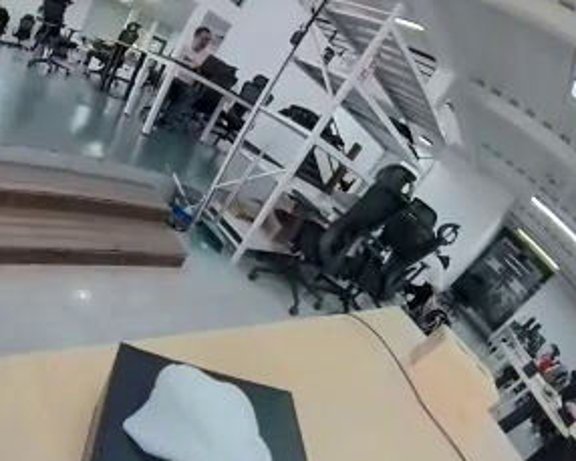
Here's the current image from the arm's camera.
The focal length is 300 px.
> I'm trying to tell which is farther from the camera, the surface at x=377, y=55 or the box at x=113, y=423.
the surface at x=377, y=55
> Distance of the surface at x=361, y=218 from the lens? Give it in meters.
about 1.932 meters
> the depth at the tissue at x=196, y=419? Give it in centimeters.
about 9.9 centimeters
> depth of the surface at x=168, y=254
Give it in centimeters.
about 162.1 centimeters
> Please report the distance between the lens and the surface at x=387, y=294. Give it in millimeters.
about 2379 millimeters
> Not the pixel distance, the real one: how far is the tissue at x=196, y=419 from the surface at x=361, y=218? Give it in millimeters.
about 1902 millimeters
